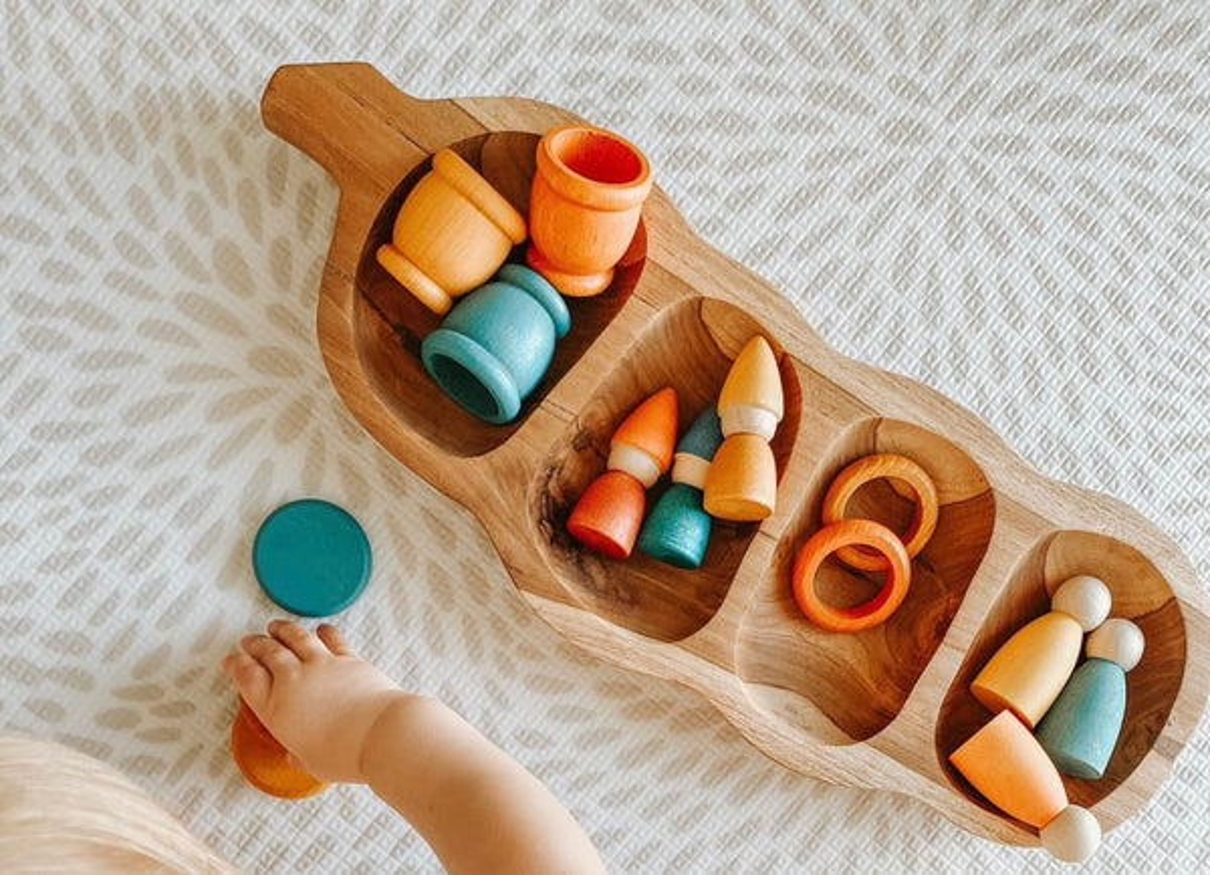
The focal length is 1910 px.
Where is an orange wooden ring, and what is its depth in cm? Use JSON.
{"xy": [833, 545], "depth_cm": 76.7}
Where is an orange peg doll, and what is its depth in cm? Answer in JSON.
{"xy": [747, 438], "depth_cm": 75.5}
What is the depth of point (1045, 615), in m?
0.786
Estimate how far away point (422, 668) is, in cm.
79.6
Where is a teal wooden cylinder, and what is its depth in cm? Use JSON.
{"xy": [497, 343], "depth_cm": 73.6}
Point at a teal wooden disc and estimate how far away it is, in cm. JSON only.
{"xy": [311, 557], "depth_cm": 78.2}
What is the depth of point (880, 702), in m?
0.782
